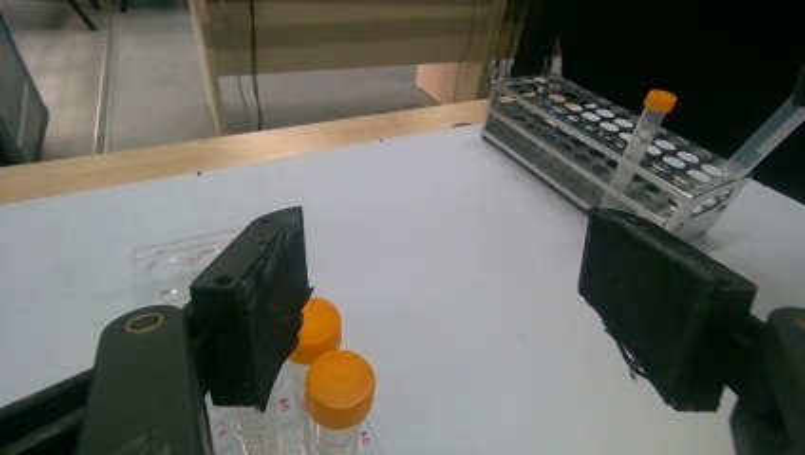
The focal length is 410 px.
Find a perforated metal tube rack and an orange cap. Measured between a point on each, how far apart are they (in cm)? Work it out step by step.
Perforated metal tube rack: at (555, 126), depth: about 43.4 cm
Orange cap: at (338, 383), depth: about 12.1 cm
Difference across the image: about 23.7 cm
Depth difference = 43.4 - 12.1 = 31.3 cm
Total distance = sqrt(difference across the image^2 + depth difference^2) = sqrt(23.7^2 + 31.3^2) = 39.3 cm
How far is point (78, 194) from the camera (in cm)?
35.5
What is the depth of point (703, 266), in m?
0.069
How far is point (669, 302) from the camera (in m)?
0.074
